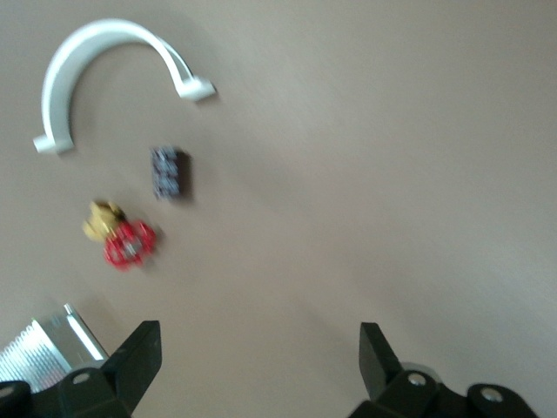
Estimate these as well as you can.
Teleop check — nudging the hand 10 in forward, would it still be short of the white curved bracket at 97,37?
No.
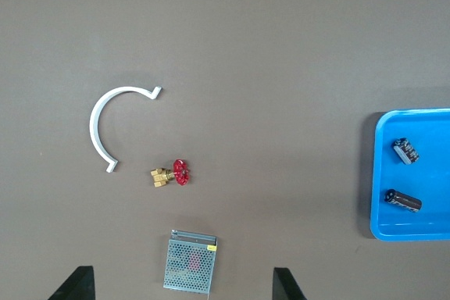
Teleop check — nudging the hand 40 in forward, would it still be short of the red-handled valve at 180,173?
No.
